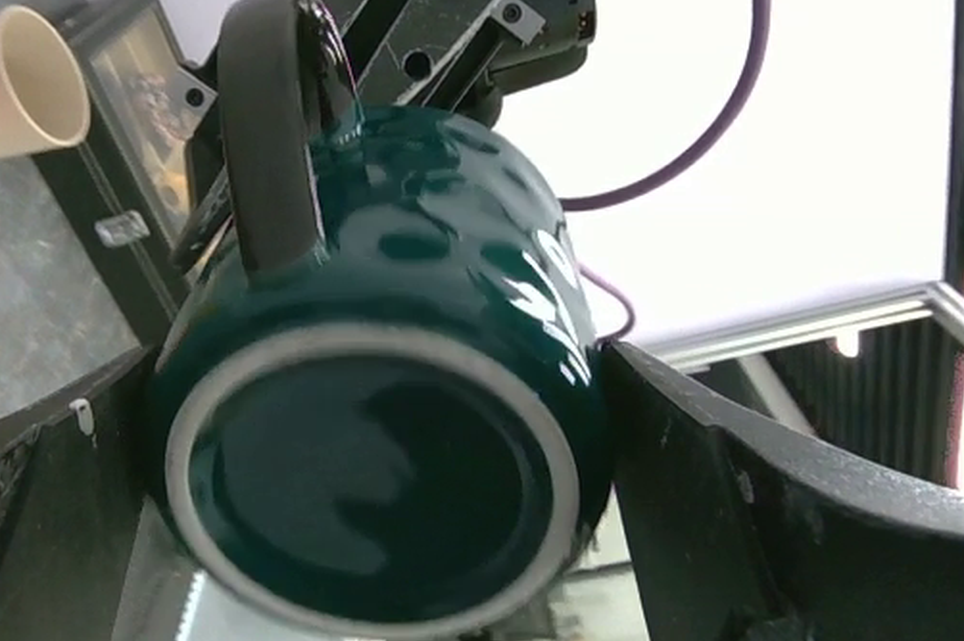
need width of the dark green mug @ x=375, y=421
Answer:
About 0.065 m
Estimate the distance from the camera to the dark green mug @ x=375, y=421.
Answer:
About 0.117 m
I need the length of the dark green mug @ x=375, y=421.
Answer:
About 0.103 m
